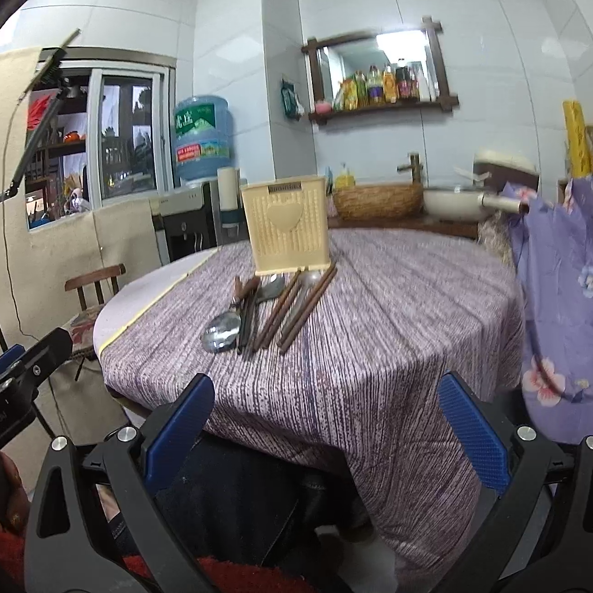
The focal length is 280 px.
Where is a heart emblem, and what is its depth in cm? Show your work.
Position in the image: (283, 215)
Endpoints: (269, 219), (301, 216)
Span in pixels = √((301 − 269)² + (219 − 216)²) = 32 px
Actual span ≈ 5.3 cm
Distance = focal length × actual span ÷ span in pixels = 280 × 5.3 ÷ 32 = 46.4 cm
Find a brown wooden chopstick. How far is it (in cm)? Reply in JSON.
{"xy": [319, 289], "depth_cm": 37.3}
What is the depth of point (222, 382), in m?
0.199
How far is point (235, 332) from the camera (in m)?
0.254
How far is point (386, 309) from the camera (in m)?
0.298
